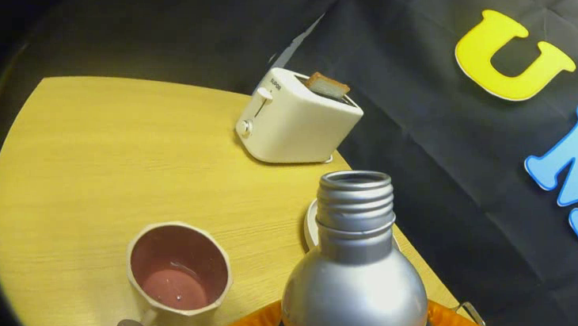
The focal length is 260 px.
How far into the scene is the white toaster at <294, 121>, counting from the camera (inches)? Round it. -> 18 inches
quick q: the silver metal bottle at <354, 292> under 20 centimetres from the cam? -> yes
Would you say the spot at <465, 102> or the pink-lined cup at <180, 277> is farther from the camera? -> the spot at <465, 102>
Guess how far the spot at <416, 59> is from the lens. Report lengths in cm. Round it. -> 65 centimetres
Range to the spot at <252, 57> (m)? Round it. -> 0.90 metres
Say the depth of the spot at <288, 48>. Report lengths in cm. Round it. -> 95 centimetres
